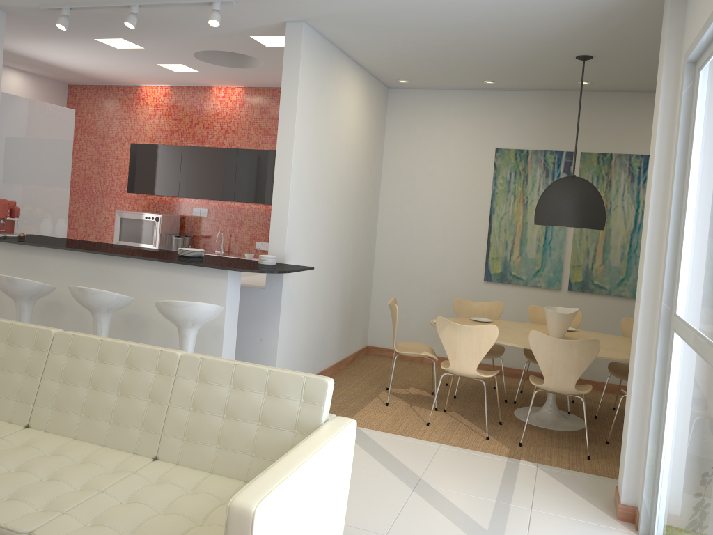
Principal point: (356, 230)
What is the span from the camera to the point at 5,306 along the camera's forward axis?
522 centimetres

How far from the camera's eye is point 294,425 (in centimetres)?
274

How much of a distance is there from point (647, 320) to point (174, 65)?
225 inches

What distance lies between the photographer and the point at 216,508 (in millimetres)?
2488

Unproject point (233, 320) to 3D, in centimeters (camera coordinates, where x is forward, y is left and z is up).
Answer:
(465, 93, -67)

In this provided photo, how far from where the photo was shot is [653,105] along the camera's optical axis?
6414 mm

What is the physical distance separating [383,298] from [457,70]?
278 cm

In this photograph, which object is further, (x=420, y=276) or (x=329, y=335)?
(x=420, y=276)

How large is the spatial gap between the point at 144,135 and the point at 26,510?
679 cm

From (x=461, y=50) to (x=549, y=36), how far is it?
0.85 m

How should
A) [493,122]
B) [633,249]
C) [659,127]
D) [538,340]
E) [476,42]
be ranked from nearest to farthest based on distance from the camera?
1. [659,127]
2. [538,340]
3. [476,42]
4. [633,249]
5. [493,122]

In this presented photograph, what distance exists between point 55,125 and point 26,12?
4.06 feet

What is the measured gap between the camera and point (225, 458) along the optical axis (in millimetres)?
2782

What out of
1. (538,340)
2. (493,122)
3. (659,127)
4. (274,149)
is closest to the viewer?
(659,127)

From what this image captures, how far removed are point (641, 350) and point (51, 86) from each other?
326 inches

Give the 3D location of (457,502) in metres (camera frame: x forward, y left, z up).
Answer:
(3.69, -0.61, -1.62)

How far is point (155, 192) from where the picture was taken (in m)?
8.02

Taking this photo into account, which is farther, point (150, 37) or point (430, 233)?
point (430, 233)

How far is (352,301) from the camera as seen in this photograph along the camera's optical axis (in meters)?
6.78

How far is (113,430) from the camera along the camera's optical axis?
2.99 m

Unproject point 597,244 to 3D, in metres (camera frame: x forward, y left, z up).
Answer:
(6.57, -2.57, -0.15)

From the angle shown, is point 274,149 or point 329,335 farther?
point 274,149

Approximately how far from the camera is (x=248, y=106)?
797 cm
